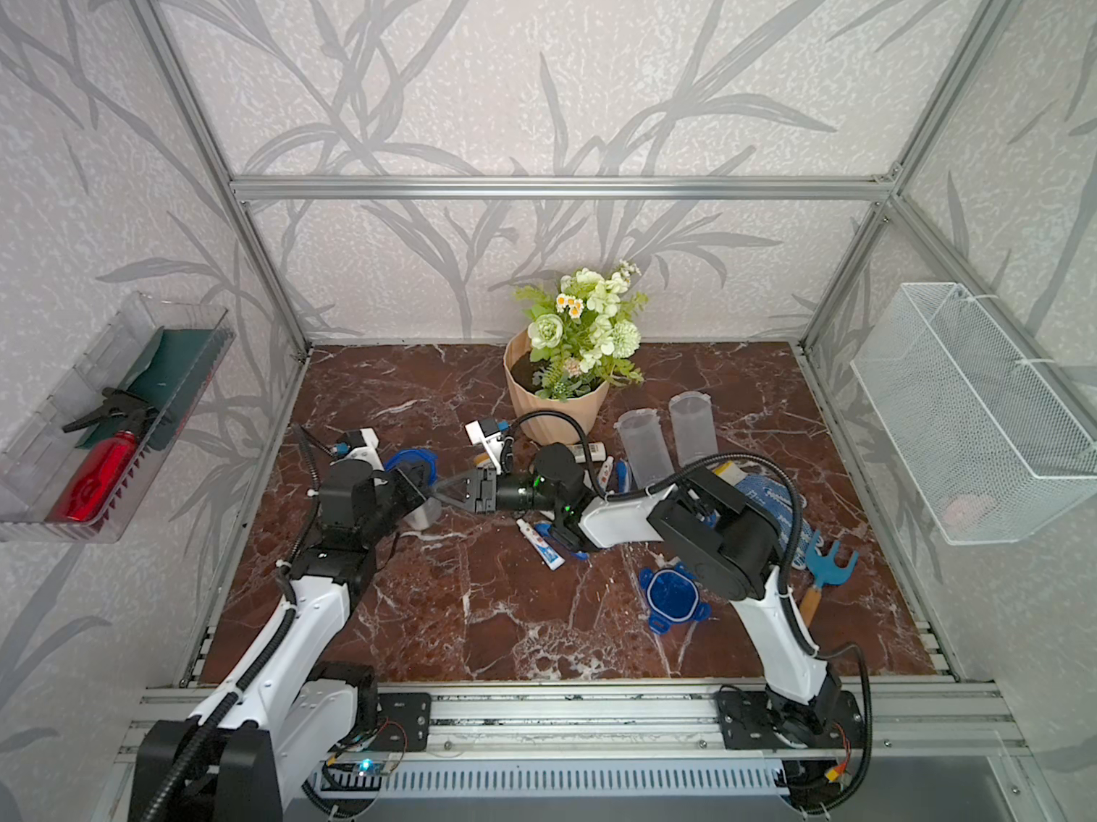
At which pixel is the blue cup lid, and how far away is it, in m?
(673, 594), 0.865 m
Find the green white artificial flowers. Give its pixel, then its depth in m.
(581, 338), 0.859 m
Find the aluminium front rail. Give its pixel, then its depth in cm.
(454, 724), 76.1 cm
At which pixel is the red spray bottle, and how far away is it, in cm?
(93, 490), 59.0 cm
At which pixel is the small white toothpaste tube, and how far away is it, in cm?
(555, 562), 90.0 cm
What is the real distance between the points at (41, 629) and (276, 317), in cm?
69.2
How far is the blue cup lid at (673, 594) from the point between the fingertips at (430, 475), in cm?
43.7
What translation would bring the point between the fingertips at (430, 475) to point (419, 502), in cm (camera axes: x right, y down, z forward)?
0.6, 2.0, -10.8
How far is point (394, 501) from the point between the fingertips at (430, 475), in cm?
12.1
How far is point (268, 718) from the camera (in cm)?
43.6
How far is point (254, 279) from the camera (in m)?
1.079
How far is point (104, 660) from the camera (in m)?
0.722
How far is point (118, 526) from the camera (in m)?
0.592
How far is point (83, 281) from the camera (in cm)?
67.7
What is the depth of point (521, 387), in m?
0.913
